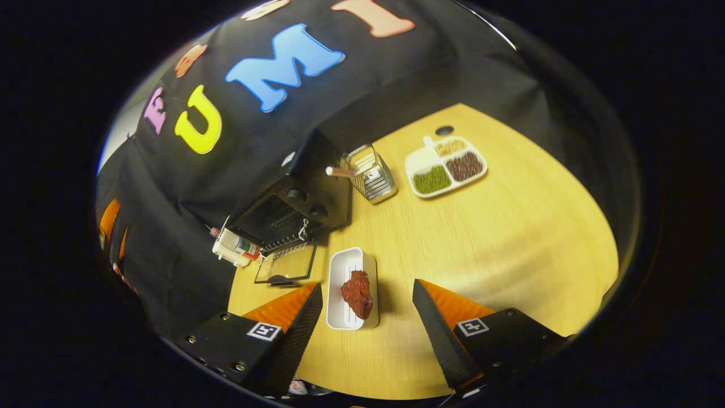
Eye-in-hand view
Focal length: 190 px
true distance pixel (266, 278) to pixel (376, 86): 72.6 cm.
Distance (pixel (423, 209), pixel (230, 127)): 73.1 cm.
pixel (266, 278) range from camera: 43.2 cm.
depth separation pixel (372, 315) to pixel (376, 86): 21.8 cm.
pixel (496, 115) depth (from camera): 42.9 cm.
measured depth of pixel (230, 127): 48.3 cm.
